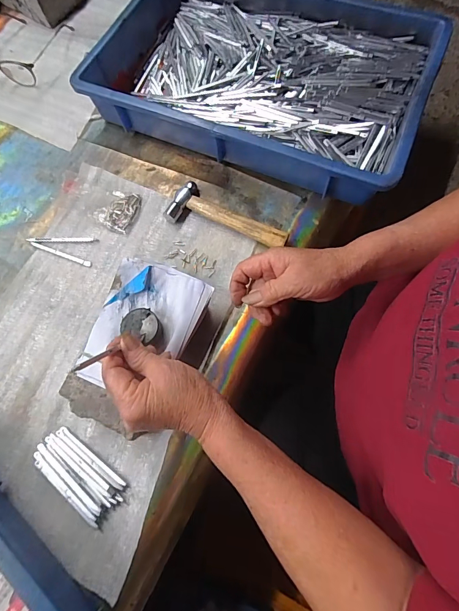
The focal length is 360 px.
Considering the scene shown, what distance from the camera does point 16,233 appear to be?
0.464m

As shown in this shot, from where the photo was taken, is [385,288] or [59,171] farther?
[59,171]

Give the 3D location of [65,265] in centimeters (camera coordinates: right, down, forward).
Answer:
(-20.5, -5.2, 44.7)

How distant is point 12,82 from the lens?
529 millimetres

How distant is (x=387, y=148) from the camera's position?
1.404 ft

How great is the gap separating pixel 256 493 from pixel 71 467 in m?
0.194

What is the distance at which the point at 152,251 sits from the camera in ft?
1.480

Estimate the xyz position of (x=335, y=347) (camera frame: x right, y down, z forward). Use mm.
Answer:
(159, 60, 561)

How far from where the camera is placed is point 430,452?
240 millimetres

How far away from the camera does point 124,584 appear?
1.137 feet

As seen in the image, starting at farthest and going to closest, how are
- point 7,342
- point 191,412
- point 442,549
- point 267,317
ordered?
point 7,342
point 267,317
point 191,412
point 442,549

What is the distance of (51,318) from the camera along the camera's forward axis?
1.407ft

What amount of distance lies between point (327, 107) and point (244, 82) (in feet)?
0.411

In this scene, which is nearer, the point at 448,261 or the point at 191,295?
the point at 448,261

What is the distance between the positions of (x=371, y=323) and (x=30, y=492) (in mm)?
378

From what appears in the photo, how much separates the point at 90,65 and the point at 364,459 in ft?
1.830

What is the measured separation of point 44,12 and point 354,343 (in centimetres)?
69.4

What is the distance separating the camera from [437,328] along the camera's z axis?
0.261 m

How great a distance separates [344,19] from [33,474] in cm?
68.1

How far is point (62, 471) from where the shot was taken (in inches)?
14.74

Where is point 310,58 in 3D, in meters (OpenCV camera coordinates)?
(0.111, -0.341, 0.468)

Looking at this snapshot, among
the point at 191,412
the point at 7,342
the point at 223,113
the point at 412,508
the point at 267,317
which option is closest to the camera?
the point at 412,508

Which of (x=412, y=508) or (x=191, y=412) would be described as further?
(x=191, y=412)
